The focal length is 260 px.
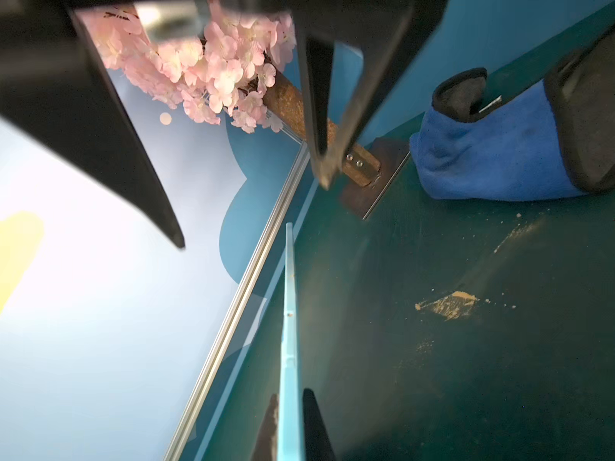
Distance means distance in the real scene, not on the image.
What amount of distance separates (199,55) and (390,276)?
351 mm

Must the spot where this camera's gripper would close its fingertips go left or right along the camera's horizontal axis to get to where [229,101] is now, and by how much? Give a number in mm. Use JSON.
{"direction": "left", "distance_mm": 104}

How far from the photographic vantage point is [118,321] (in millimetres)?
494

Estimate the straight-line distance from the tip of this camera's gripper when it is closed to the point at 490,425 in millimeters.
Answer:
193

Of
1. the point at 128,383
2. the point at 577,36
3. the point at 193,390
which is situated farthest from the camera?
the point at 193,390

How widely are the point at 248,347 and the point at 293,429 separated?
576 mm

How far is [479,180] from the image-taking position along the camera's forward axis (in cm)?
27.3

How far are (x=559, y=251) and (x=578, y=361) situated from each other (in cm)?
7.8

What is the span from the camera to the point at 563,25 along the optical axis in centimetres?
32.0

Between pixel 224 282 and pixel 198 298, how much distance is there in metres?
0.065

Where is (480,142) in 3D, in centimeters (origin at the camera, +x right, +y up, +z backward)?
(17.8, 8.4, -28.8)

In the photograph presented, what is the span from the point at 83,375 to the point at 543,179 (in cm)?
75.0

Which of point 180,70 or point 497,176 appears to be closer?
point 497,176

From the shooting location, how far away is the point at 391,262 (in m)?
0.352

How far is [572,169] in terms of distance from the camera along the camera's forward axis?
0.218 metres

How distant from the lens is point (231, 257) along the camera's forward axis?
607 millimetres

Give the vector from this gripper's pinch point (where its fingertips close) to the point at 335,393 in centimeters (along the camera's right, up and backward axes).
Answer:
(4.2, -13.9, -22.9)

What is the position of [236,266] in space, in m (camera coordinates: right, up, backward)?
(-0.174, -0.085, -0.611)

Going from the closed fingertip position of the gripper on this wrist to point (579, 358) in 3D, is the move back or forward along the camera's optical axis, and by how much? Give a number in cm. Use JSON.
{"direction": "forward", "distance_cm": 8.6}

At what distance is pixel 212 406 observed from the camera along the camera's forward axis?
564mm

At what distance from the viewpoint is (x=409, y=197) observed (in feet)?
1.257

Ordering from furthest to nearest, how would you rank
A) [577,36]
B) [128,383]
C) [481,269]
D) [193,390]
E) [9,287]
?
1. [193,390]
2. [128,383]
3. [9,287]
4. [577,36]
5. [481,269]

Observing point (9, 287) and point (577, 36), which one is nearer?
point (577, 36)

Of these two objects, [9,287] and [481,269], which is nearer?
[481,269]

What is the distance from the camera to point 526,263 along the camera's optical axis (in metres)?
0.229

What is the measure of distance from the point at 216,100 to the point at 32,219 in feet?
1.331

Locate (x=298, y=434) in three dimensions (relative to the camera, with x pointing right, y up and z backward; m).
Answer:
(-0.003, -0.050, -0.064)
